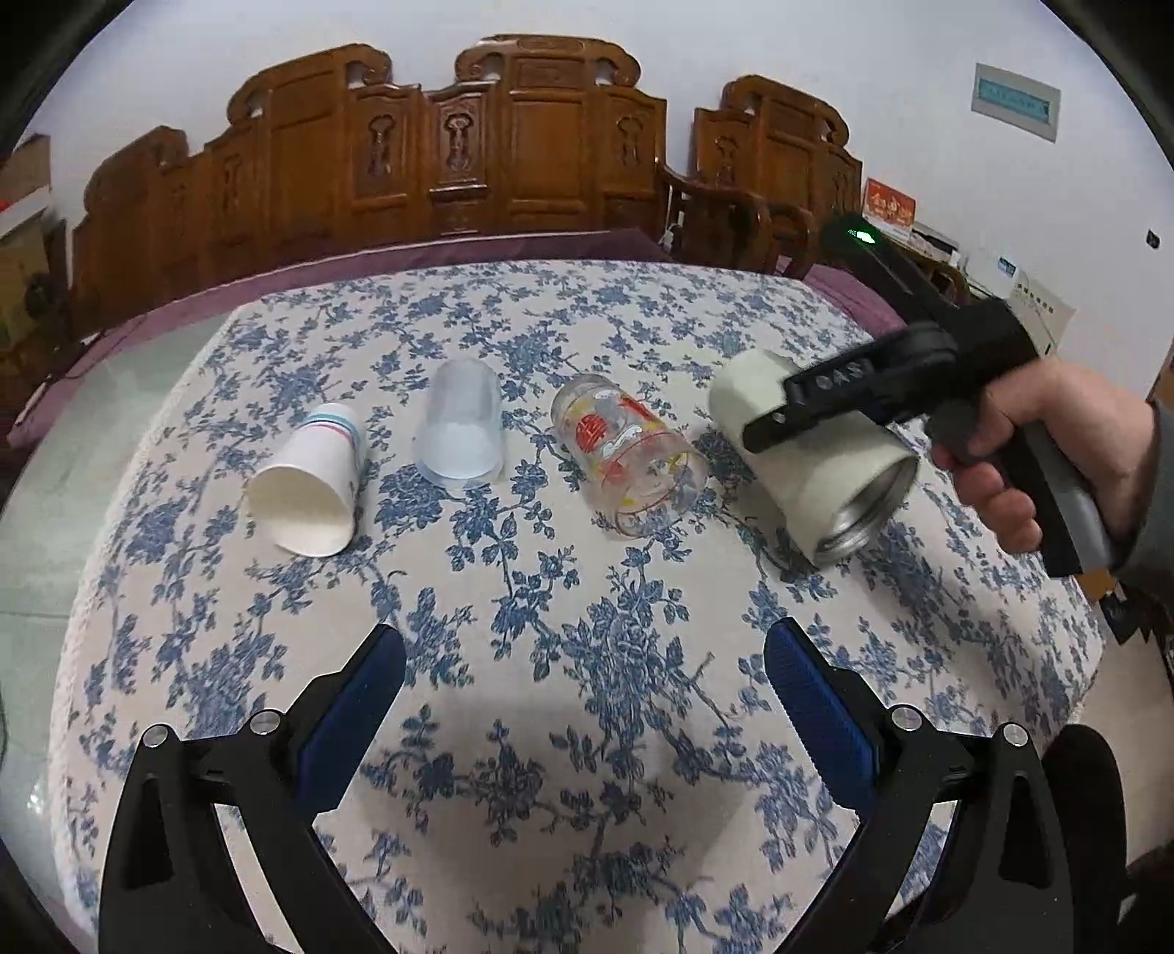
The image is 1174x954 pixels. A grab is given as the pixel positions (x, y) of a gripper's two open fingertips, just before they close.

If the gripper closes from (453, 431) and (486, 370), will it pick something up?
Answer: No

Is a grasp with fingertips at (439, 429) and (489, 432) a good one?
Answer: No

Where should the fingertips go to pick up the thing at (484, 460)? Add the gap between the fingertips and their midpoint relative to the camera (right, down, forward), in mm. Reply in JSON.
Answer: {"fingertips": [[415, 422], [518, 424]], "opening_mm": 76, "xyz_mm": [-85, -53, 307]}

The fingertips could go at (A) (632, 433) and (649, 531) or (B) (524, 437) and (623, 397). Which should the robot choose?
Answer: B

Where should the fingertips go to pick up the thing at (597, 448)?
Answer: [[577, 495], [694, 461]]

